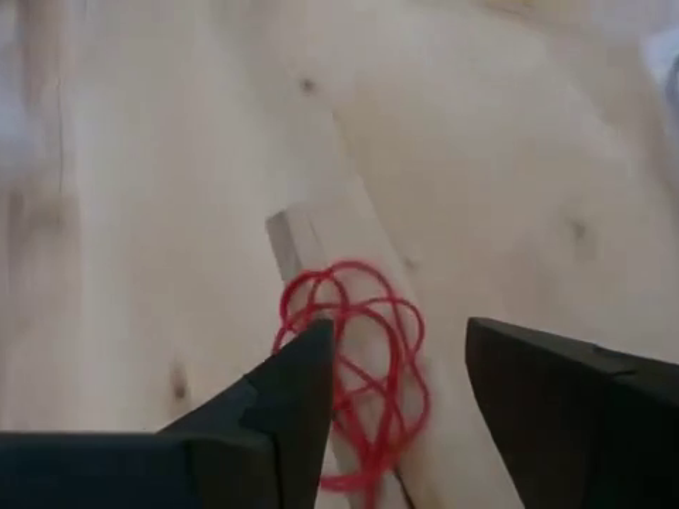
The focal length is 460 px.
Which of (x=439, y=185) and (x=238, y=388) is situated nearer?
(x=238, y=388)

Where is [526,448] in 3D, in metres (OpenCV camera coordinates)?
(0.030, 0.031, 0.072)

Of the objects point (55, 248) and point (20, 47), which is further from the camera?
point (20, 47)

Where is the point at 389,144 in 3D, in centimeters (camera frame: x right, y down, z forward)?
(2.0, -4.4, 18.5)

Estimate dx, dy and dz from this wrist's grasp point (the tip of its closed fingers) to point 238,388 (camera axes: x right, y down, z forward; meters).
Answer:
(-0.031, 0.002, -0.036)

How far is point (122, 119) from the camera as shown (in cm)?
24.7

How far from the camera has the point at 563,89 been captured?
16.9 cm

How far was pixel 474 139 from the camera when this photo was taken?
0.173m

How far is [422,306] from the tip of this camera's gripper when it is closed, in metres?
0.048

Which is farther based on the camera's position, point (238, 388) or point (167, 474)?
point (238, 388)

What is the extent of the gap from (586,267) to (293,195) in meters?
0.112

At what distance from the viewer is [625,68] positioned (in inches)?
6.45

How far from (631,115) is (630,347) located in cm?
8.3

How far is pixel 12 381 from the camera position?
0.657ft

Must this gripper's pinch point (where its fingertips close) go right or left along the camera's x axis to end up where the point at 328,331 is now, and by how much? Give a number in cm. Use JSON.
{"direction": "left", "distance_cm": 1.7}

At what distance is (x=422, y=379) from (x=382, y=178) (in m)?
0.078

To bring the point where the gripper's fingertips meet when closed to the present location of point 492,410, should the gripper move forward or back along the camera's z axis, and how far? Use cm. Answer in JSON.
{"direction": "back", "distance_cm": 2.3}

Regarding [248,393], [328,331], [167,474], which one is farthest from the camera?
[328,331]

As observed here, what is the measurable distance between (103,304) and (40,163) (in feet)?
0.359

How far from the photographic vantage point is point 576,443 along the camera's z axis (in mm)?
60

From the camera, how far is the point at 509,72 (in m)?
0.179

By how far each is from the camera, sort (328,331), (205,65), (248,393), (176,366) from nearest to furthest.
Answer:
(248,393), (328,331), (176,366), (205,65)

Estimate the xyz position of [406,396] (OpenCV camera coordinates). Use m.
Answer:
(0.021, 0.045, 0.144)

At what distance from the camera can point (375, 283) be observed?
16.3cm

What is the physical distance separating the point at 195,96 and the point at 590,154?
0.184 m

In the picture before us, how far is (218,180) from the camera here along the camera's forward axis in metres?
0.208

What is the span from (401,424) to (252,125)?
0.483ft
